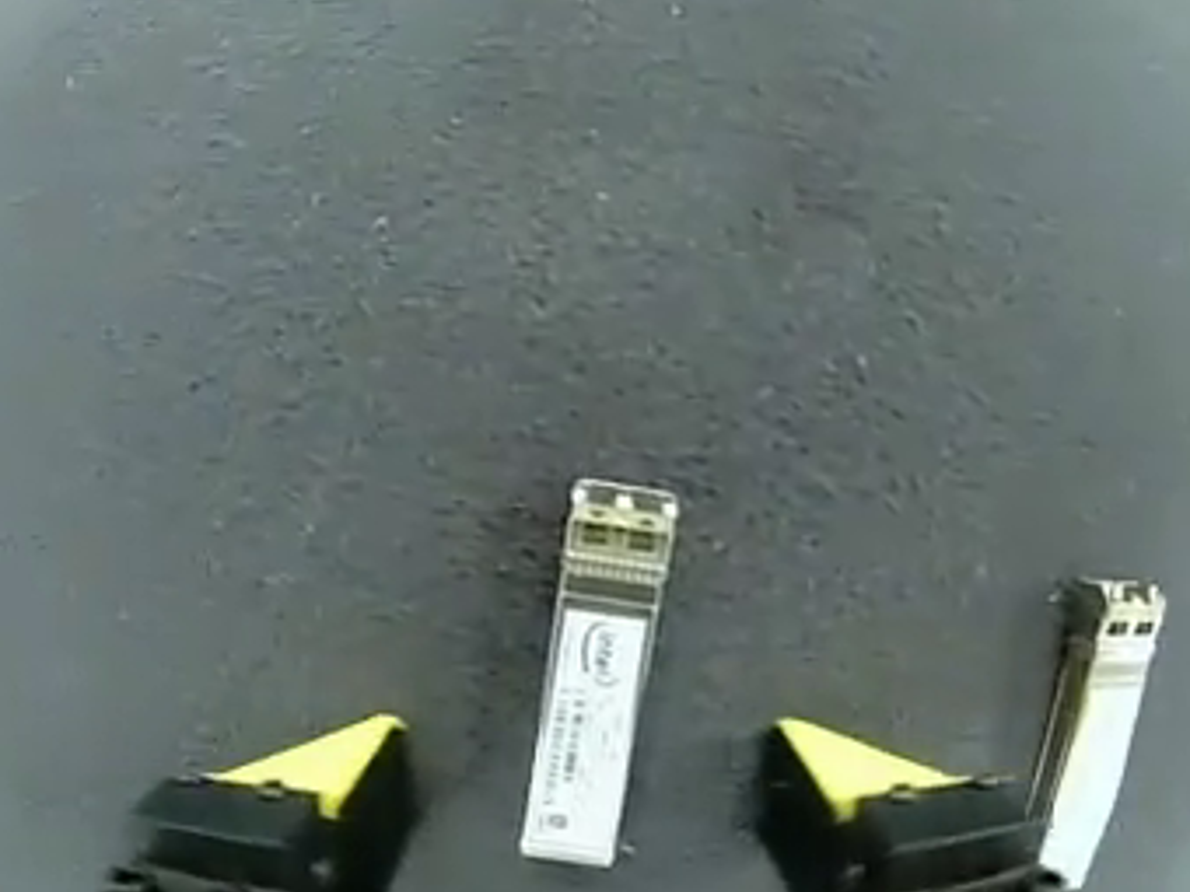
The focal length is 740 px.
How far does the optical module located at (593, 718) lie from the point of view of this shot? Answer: About 9.7 centimetres.
